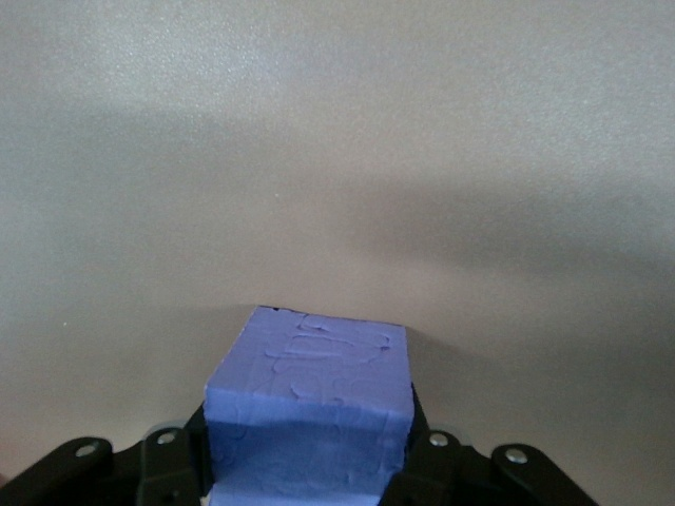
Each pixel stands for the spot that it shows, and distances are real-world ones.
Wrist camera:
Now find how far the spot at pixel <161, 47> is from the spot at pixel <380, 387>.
I get 139 mm.
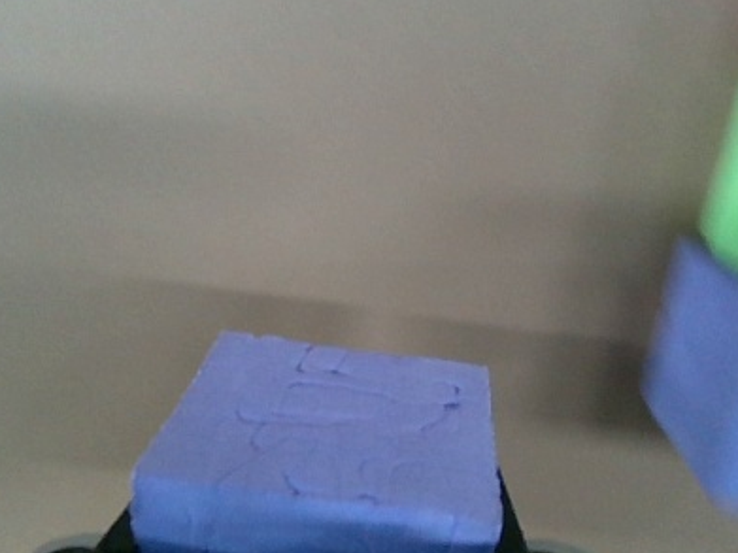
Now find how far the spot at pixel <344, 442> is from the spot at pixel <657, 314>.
I get 149 mm.
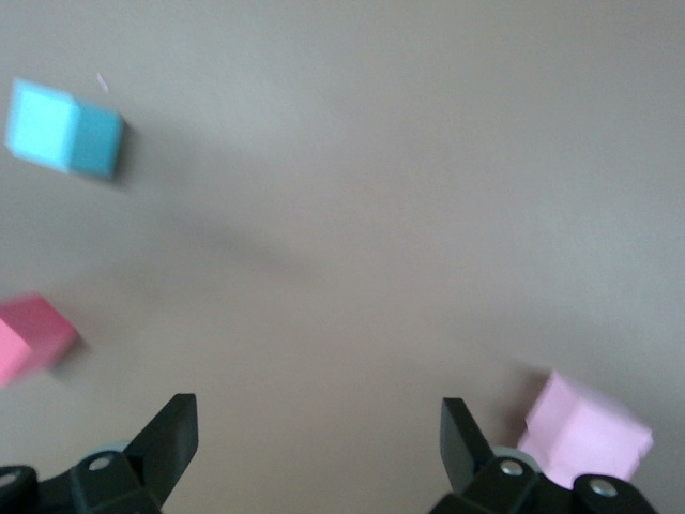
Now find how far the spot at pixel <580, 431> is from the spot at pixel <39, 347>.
I get 509 mm.
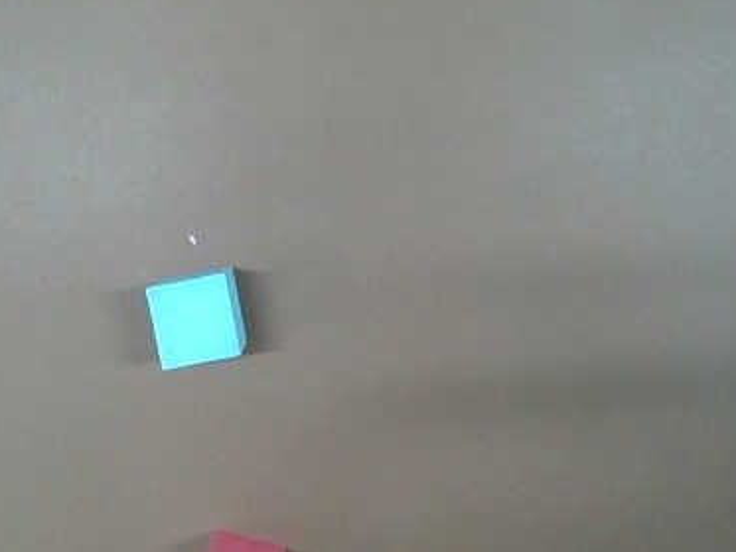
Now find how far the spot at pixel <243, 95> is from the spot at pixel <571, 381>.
I get 343 mm.
